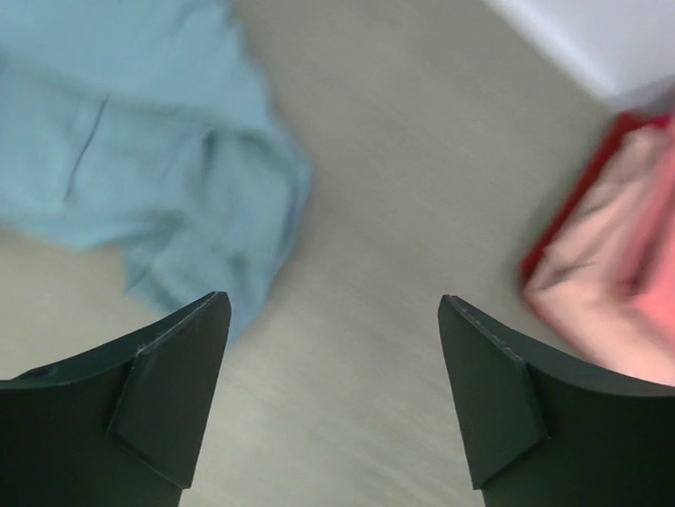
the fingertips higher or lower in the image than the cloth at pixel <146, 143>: lower
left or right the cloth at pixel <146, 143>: left
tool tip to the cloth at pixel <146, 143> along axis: 0.191 m
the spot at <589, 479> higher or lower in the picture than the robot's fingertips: lower
